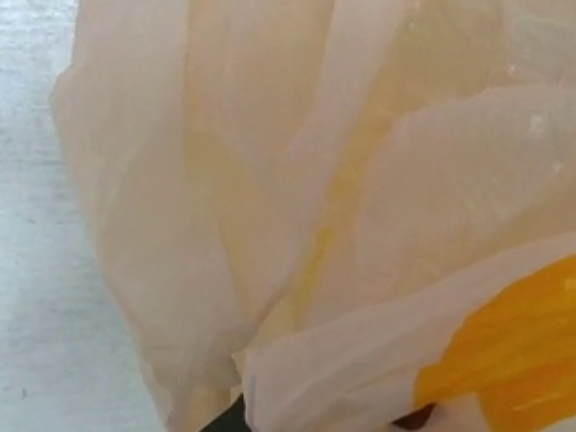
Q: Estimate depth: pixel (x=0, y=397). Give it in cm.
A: 24.3 centimetres.
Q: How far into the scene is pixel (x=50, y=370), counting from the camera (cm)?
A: 24.4 centimetres.
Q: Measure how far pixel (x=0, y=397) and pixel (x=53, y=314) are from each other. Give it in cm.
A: 3.3 centimetres.
